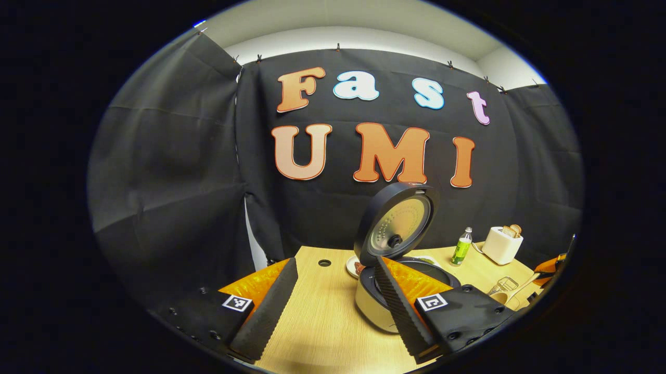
Depth reading at the point at x=294, y=71 in inches? Just the number.
27.7
Give the depth of the point at x=315, y=219 relative to the camera. In inches, please. Just the number.
34.1
Please identify which of the point at x=430, y=185 and the point at x=308, y=308 is nearest the camera.
point at x=308, y=308
Please compute the straight-line distance between the point at x=403, y=82 and the point at x=281, y=190. In inches, please. Just the number.
37.8
How far is the point at x=281, y=190 from where the picture was taken in inches? Just the number.
34.5
What's the camera depth reading for the point at x=358, y=225 in inches? Just the number.
32.1
Camera distance of the point at x=403, y=82 in inches? Just the number.
26.0
